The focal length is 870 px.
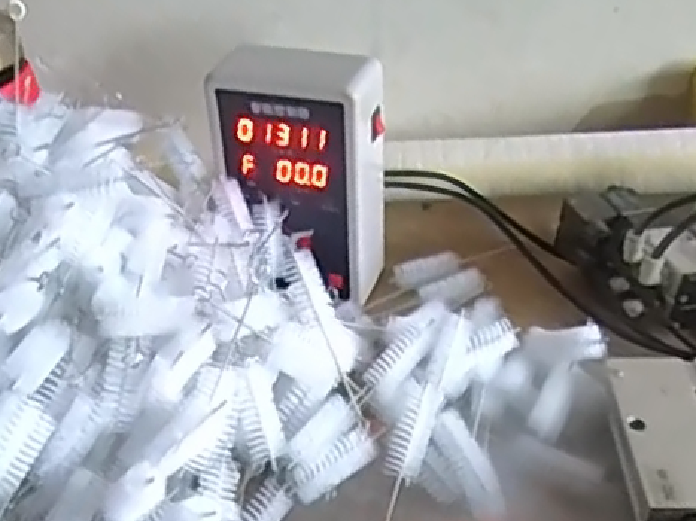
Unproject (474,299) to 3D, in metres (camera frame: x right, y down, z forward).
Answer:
(0.092, 0.029, 0.632)

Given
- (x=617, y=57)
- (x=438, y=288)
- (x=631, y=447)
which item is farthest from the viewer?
(x=617, y=57)

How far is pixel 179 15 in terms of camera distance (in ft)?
2.45

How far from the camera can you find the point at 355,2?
27.78 inches

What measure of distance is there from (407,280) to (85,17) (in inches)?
14.24

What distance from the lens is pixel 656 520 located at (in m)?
0.44

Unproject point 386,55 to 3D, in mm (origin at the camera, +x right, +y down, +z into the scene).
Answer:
(33, -173, 735)

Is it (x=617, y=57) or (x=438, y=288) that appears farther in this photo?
(x=617, y=57)

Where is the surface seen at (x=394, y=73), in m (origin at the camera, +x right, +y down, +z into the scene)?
(0.039, -0.160, 0.746)

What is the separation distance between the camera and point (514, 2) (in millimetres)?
719

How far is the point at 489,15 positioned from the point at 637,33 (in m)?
0.12

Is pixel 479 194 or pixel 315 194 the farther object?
pixel 479 194

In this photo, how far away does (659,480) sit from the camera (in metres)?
0.45

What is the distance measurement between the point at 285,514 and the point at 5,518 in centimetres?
14.7

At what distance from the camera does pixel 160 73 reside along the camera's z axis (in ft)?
2.50

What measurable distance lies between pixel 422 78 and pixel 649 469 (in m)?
0.41

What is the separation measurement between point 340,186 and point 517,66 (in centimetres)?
24.9

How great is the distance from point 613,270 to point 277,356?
0.910 ft

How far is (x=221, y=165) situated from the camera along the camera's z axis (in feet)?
2.01

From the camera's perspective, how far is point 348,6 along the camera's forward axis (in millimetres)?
709

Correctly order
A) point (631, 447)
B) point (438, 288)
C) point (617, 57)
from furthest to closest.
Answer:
point (617, 57) > point (438, 288) > point (631, 447)

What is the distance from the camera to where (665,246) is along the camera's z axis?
573mm

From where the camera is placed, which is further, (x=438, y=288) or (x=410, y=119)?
(x=410, y=119)
